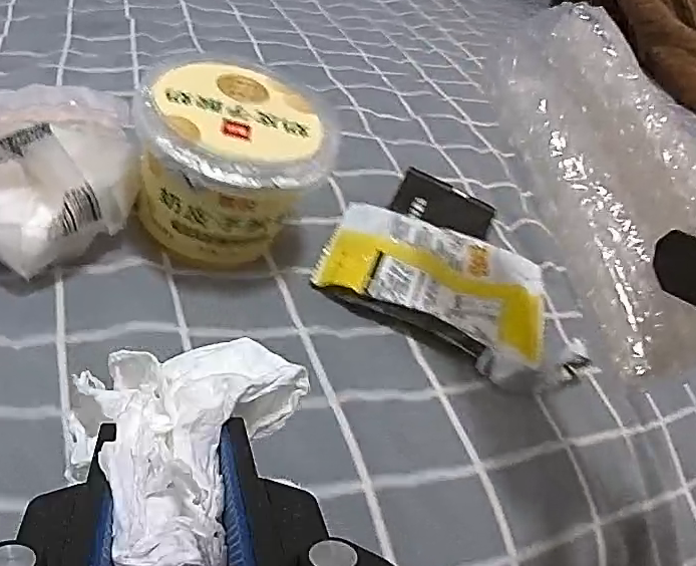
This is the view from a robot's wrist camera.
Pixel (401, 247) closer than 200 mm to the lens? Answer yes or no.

No

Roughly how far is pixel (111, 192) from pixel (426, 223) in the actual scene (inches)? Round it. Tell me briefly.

In the real scene, pixel (111, 192) and pixel (426, 223) are separated by 6 in, point to point.

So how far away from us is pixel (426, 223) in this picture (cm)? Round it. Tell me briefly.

Pixel (426, 223) lies at roughly 33 cm from the camera.

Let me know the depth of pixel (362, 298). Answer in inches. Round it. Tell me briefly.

The range from the camera to pixel (362, 298) is 11 in.

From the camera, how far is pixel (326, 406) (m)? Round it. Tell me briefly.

Pixel (326, 406) lies at roughly 0.23 m from the camera.

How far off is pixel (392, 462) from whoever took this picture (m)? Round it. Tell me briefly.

Pixel (392, 462) sits 0.22 m from the camera.

